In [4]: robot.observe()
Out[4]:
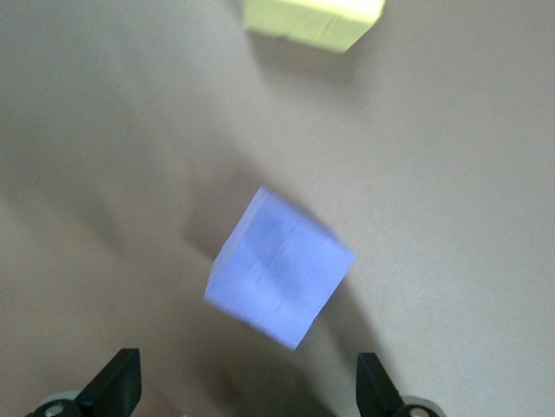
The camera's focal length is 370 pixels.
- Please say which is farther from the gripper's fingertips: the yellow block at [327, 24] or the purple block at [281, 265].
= yellow block
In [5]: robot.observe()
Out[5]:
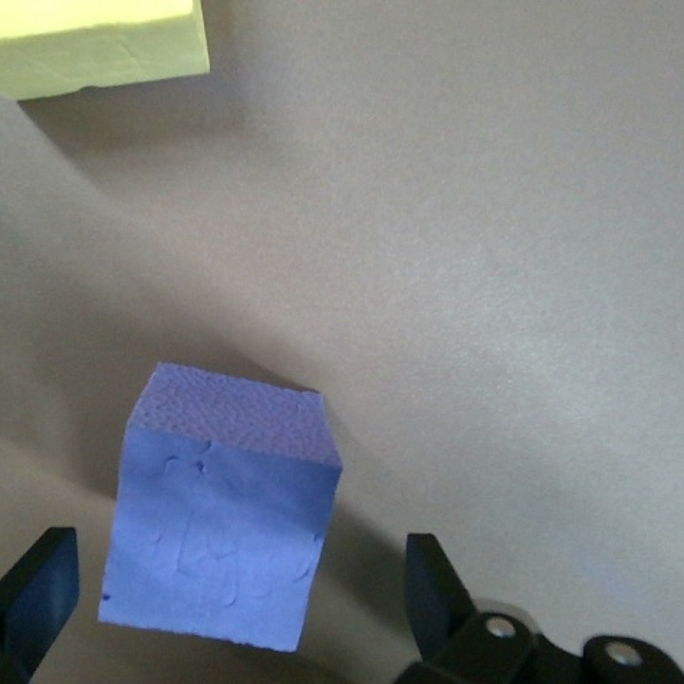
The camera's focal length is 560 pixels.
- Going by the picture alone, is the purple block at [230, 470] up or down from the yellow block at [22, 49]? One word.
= down
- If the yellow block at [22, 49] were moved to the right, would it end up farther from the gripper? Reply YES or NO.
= NO.
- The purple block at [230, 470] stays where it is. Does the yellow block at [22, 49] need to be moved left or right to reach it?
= right
